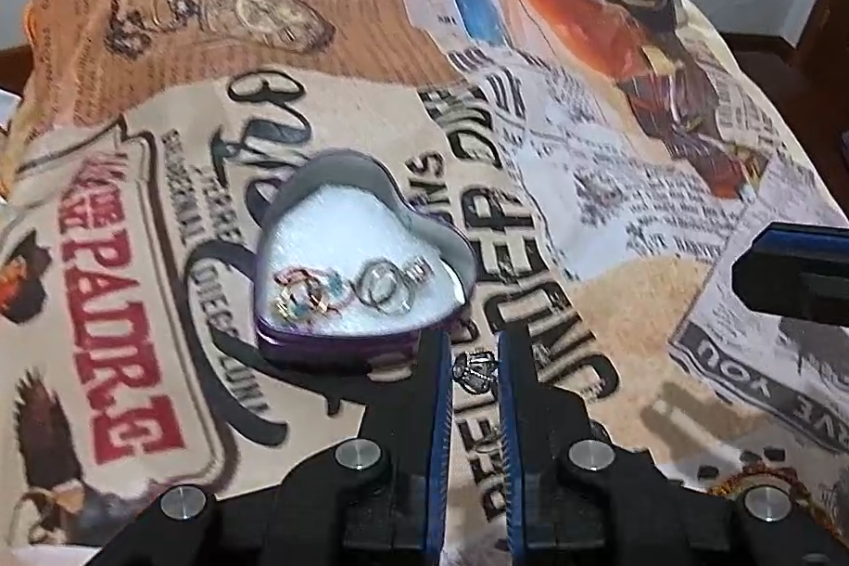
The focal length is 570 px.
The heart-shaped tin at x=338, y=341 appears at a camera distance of 22.0 centimetres.
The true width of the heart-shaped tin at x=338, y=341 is 9.8 centimetres.
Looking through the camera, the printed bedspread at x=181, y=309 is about 23.3 centimetres away.
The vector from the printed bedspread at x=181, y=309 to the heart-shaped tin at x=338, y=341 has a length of 8.1 centimetres.
